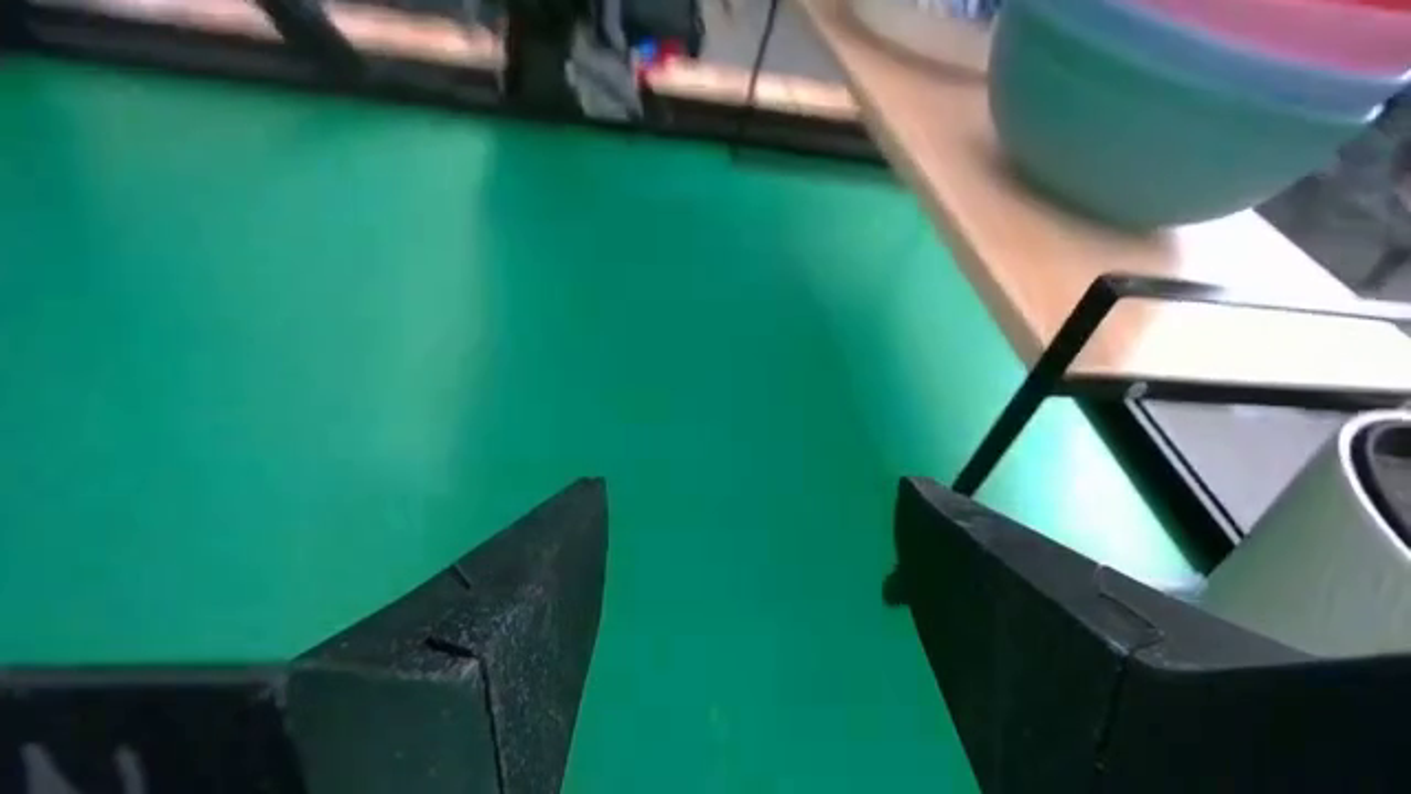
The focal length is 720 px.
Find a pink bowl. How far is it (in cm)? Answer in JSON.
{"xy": [1345, 45], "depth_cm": 22.4}
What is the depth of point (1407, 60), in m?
0.235
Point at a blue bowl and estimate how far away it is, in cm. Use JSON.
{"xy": [1202, 58], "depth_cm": 23.5}
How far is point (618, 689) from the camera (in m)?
0.273
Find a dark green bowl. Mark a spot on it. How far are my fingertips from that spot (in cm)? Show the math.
Where the fingertips would meet: at (770, 519), depth ≈ 10.9 cm
Dark green bowl: at (1158, 153), depth ≈ 26.4 cm
Ahead = object depth - fingertip depth = 26.4 - 10.9 = 15.5 cm
Right of the fingertips ≈ 16.0 cm
Down from the fingertips ≈ -10.9 cm
Distance = √(ahead² + right² + down²) = √(15.5² + 16.0² + (-10.9)²) = 24.8 cm
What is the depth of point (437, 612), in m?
0.065
